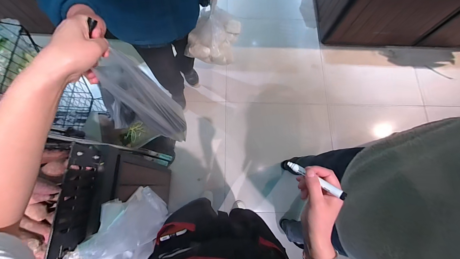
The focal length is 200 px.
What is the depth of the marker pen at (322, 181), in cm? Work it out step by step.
Edges: (286, 163), (345, 197)
Actual size across the line of sight ≈ 12.6 cm
Apparent size = sqrt((345 - 286)^2 + (197 - 163)^2) = 68 px
Distance from the camera = focal length * actual size / apparent size = 200 * 12.6 / 68 = 37.1 cm
